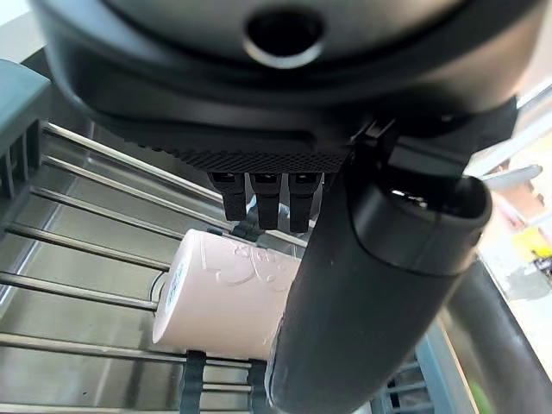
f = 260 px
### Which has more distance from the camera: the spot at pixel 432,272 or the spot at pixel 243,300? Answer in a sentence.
The spot at pixel 243,300 is further away.

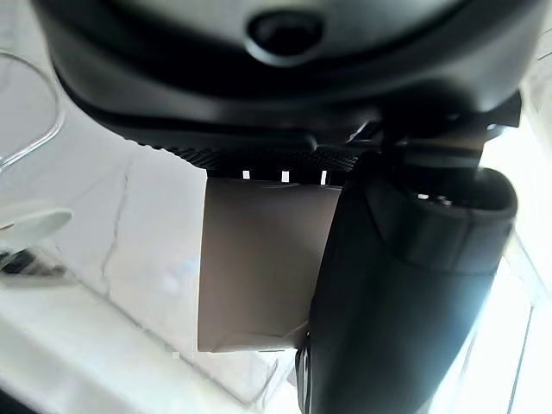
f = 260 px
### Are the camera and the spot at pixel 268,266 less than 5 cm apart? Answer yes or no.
no

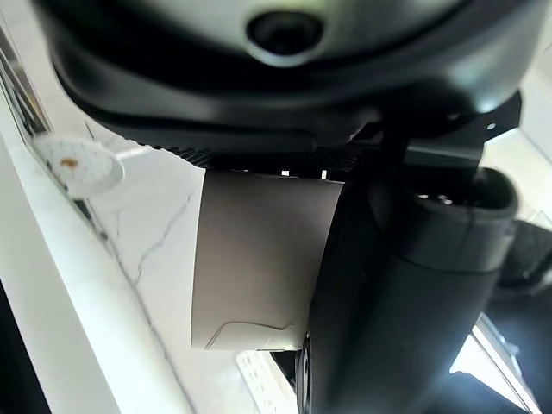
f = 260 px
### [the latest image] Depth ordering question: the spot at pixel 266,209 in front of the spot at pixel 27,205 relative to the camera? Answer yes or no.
yes

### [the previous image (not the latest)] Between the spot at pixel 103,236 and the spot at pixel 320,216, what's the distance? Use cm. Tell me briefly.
About 81.7 cm.

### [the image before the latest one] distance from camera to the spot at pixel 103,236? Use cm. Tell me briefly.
About 72.1 cm.

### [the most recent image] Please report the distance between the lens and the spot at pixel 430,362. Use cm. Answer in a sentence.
Its depth is about 6.2 cm.

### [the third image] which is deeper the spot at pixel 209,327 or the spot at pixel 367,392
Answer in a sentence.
The spot at pixel 209,327 lies farther out.

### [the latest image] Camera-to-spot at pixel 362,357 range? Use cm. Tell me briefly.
Looks like 6.4 cm.

